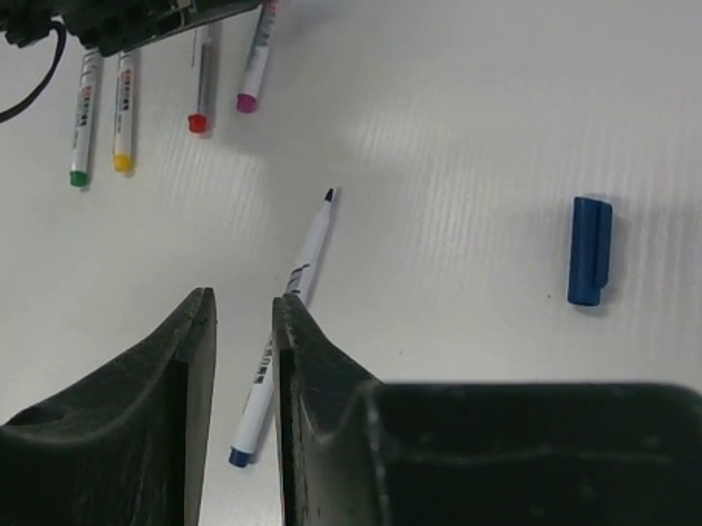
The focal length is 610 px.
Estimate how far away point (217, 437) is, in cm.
29.1
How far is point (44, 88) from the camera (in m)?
0.429
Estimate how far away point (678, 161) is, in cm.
22.4
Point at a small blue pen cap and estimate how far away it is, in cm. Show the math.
Position in the image: (591, 215)
Edges: (586, 305), (594, 201)
Apparent span = sqrt((594 - 586)^2 + (305 - 201)^2) = 104 px
Real span: about 3.9 cm
Distance from the camera = focal length * real span / apparent span = 610 * 3.9 / 104 = 22.9 cm
